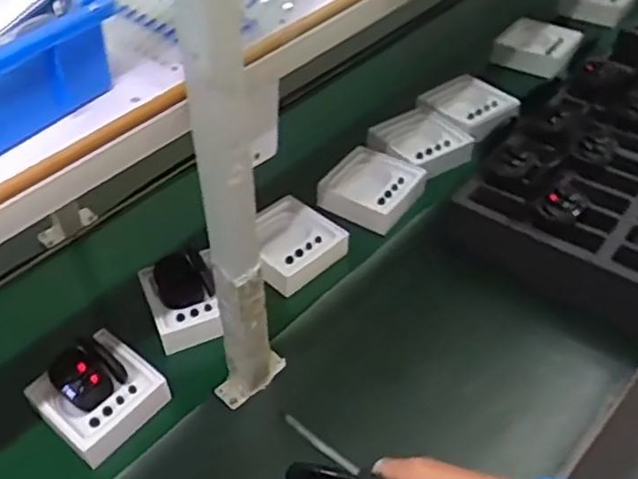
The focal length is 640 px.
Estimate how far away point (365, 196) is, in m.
1.044
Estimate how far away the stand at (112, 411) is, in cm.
84.0
